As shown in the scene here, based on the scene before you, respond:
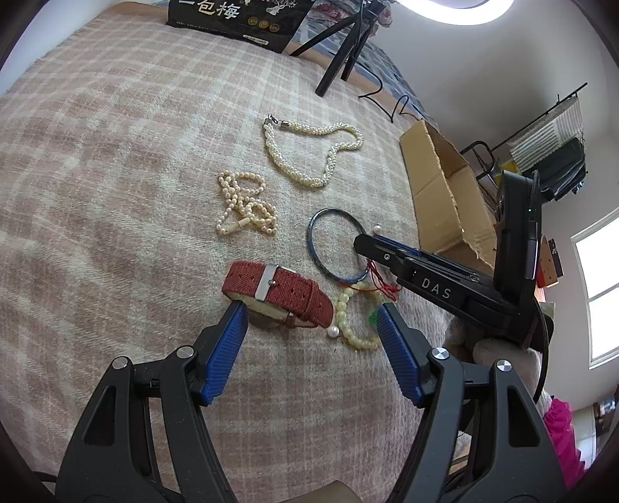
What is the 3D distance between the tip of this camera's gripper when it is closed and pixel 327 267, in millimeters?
64

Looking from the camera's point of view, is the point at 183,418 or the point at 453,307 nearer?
the point at 183,418

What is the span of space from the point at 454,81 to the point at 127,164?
2.031 m

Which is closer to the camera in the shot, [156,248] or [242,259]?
[156,248]

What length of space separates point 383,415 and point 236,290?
170mm

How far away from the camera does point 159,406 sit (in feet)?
0.305

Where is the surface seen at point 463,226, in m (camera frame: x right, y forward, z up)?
(0.287, 0.381, 0.034)

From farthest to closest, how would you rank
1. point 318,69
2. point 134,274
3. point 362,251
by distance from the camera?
point 318,69, point 362,251, point 134,274

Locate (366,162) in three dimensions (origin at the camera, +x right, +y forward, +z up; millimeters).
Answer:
(72, 289, 106)

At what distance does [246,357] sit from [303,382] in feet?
0.146

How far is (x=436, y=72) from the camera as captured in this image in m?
1.214

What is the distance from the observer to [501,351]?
100 millimetres

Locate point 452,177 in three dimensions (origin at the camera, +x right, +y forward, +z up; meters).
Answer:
(0.304, 0.429, 0.143)

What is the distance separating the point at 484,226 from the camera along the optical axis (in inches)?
13.51

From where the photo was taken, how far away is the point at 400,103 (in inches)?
20.60

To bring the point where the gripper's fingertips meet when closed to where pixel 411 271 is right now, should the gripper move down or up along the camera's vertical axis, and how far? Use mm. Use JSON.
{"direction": "up", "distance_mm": 19}

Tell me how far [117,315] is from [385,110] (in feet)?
1.653

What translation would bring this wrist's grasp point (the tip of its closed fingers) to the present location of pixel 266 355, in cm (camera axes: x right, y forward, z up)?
(-2.8, 1.0, -3.7)

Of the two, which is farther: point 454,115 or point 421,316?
point 454,115

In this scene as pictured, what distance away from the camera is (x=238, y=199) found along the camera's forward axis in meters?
0.172

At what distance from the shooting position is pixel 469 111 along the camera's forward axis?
4.756ft

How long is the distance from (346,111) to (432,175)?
16.0cm

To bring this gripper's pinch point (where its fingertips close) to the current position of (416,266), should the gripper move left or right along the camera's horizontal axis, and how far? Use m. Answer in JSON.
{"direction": "right", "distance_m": 0.064}

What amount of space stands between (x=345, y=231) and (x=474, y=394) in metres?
0.176

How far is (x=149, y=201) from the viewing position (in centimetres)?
13.5

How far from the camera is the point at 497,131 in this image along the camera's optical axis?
1535 mm

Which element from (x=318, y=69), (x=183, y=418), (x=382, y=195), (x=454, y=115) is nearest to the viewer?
(x=183, y=418)
